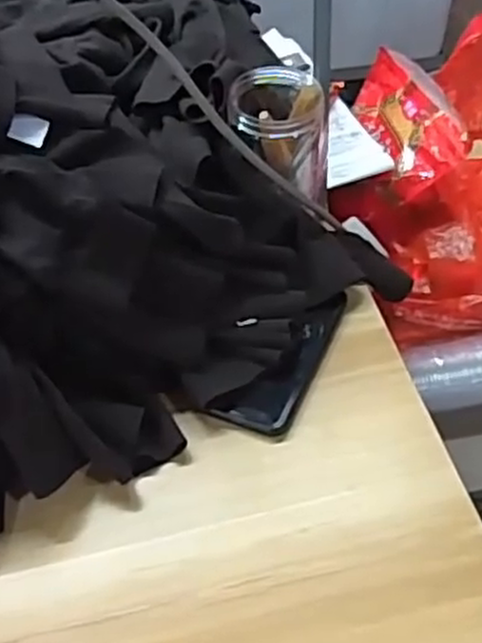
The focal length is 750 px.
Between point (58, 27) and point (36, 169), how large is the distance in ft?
0.766

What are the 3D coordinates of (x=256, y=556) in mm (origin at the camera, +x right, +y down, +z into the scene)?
(10, 157, 513)

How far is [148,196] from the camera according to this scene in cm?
56.4

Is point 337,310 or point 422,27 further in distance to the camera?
point 422,27

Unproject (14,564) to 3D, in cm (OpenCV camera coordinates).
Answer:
(-15.7, 16.8, 52.6)

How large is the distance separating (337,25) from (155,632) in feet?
5.017

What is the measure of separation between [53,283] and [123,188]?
0.089m

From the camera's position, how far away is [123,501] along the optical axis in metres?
0.558

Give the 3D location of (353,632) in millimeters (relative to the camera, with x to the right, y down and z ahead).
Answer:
(70, 195, 485)

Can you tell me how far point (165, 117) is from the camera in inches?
25.55

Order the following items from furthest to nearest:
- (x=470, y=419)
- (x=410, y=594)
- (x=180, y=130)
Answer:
(x=470, y=419)
(x=180, y=130)
(x=410, y=594)

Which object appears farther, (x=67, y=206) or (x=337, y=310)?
(x=337, y=310)

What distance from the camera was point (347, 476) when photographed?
55.0 cm

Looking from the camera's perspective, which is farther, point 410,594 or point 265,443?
point 265,443

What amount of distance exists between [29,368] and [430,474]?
0.294 meters

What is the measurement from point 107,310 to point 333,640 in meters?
0.269

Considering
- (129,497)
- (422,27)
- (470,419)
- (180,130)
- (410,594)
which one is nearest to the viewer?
(410,594)

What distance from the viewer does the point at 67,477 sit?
544 millimetres

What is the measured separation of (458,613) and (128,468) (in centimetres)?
24.2

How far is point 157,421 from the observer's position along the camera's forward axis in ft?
1.857

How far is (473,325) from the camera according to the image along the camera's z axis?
78.0 centimetres

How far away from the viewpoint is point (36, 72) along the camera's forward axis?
591mm

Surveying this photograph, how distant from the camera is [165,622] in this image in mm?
496
